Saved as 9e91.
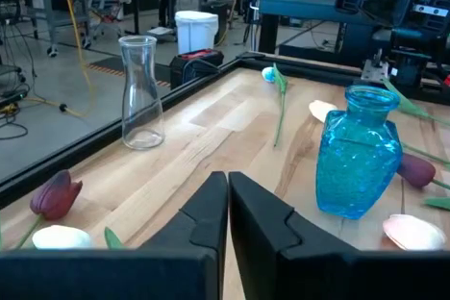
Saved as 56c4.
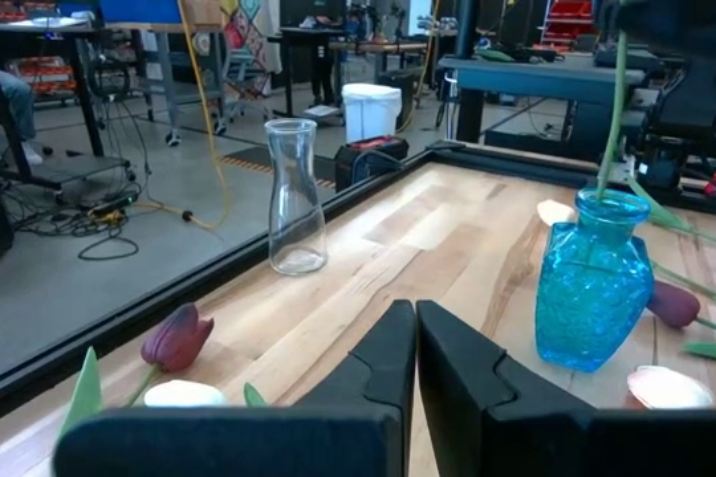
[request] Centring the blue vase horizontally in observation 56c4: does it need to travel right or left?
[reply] left
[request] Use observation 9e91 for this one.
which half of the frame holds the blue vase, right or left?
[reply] right
